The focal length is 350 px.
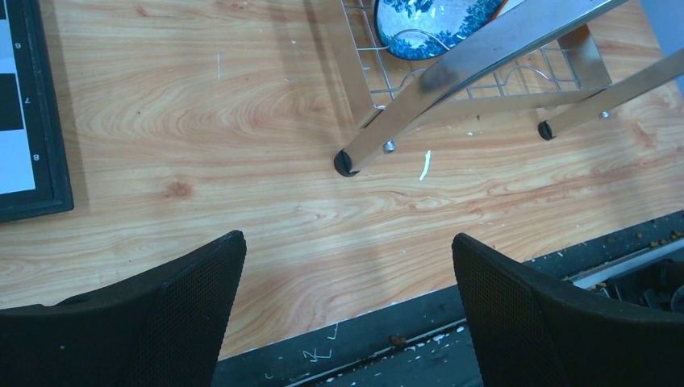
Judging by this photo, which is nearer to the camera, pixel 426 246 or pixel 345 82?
pixel 345 82

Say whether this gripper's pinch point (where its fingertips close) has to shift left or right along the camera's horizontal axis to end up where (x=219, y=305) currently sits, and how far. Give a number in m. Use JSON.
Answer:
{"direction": "left", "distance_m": 0.045}

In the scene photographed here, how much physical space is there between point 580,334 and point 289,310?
204 mm

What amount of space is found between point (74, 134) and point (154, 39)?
9.1cm

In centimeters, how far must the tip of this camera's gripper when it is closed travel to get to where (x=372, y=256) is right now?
13.5

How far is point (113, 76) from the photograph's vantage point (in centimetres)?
23.9

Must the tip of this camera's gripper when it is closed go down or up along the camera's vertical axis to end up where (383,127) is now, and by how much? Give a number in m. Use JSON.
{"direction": "up", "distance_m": 0.064}

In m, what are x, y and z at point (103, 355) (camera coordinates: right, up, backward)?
(-0.047, -0.030, -0.066)

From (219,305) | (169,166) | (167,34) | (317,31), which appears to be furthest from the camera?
(317,31)

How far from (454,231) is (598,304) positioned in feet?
0.806

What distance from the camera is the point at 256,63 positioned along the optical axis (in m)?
0.283

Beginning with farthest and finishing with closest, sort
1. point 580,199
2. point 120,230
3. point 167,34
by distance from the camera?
point 580,199 > point 167,34 > point 120,230

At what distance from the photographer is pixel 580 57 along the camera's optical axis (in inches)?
14.31

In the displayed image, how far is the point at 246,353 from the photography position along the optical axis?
0.787 feet

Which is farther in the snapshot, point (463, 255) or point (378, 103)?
point (378, 103)

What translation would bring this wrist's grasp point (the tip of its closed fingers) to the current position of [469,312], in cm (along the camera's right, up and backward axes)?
(4.6, -2.4, 2.1)

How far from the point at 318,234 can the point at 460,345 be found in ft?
0.499

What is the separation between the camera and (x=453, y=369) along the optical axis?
0.280 m

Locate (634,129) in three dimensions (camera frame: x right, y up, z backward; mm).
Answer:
(401, 95, -481)

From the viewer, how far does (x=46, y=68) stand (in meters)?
0.206

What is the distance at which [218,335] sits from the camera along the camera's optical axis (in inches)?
4.81

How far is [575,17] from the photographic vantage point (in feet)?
0.455

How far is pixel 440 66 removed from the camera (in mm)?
177

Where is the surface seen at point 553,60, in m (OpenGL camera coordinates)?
(0.268, 0.178, -0.448)

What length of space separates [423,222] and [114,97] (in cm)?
25.3

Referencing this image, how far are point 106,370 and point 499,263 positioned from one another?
0.337 ft

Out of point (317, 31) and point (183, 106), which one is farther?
point (317, 31)
